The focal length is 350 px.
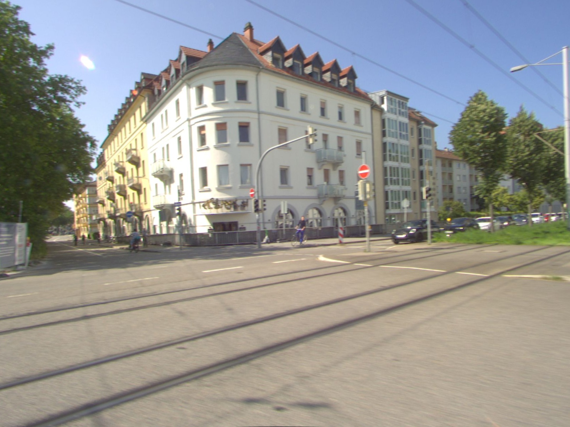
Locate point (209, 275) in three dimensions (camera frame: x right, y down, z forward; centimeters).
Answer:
(-218, 172, 1003)

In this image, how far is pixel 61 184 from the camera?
23329 millimetres

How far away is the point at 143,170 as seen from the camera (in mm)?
45251

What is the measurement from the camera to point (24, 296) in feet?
24.6

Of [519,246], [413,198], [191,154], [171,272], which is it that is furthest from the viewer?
[413,198]

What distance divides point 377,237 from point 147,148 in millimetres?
29705

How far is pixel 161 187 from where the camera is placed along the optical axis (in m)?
38.5

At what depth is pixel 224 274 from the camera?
992 centimetres

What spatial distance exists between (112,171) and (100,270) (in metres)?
58.6

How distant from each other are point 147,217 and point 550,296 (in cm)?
4452

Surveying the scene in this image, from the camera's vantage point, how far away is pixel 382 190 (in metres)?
42.0

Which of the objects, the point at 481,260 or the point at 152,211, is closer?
the point at 481,260

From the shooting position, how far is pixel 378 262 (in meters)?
11.8

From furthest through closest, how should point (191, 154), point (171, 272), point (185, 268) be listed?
point (191, 154) → point (185, 268) → point (171, 272)

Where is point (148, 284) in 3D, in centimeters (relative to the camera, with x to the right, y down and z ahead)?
(-345, 172, 874)

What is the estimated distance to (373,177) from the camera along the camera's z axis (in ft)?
134

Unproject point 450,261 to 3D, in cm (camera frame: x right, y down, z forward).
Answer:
(538, 148, 1144)

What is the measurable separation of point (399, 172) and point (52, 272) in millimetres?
38523

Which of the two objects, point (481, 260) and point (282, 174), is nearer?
point (481, 260)

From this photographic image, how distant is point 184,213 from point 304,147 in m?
12.8

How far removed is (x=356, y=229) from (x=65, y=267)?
76.3 ft

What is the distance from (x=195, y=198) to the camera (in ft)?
101

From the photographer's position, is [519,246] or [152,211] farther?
[152,211]
